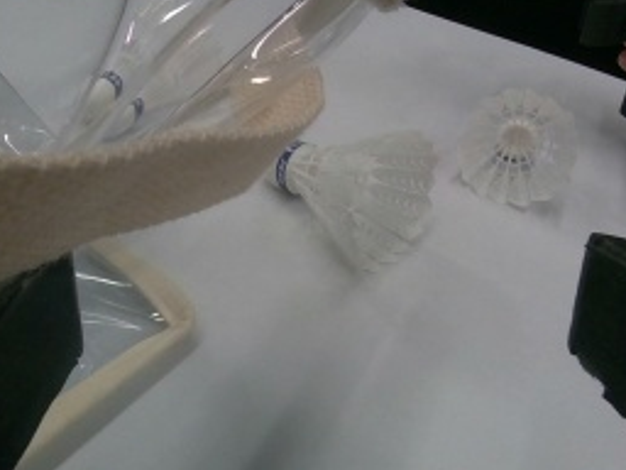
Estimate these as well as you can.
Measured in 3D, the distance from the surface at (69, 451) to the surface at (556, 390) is 17.3 cm.
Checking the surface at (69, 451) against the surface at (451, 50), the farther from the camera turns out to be the surface at (451, 50).
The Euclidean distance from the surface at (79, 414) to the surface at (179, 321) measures 4.5 cm.
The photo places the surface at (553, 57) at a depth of 56.1 cm.
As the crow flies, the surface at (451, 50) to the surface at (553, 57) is 12.8 cm.
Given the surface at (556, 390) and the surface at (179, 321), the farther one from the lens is the surface at (556, 390).
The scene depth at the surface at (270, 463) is 15.9 cm.
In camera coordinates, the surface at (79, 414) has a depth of 14.5 cm.
